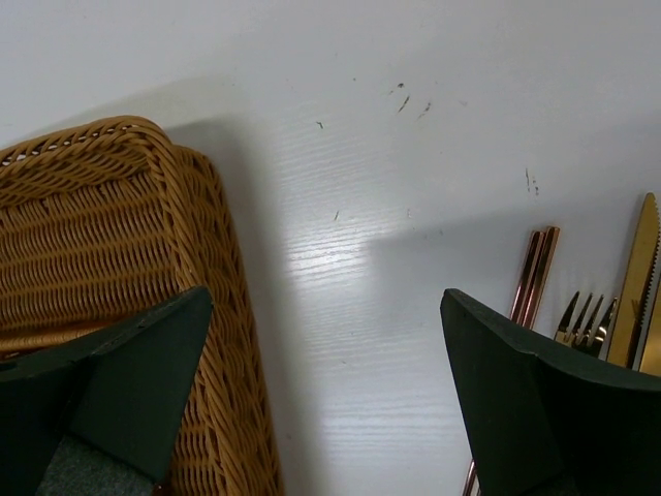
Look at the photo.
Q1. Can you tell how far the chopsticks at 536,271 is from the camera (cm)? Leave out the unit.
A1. 23.0

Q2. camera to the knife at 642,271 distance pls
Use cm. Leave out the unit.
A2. 21.4

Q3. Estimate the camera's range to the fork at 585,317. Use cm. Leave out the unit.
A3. 22.5

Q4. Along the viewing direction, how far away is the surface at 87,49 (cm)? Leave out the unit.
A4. 31.8

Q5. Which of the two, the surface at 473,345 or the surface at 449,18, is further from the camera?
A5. surface at 449,18

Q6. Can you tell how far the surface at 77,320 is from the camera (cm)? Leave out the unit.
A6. 32.8

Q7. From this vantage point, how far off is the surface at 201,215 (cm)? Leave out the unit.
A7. 25.1

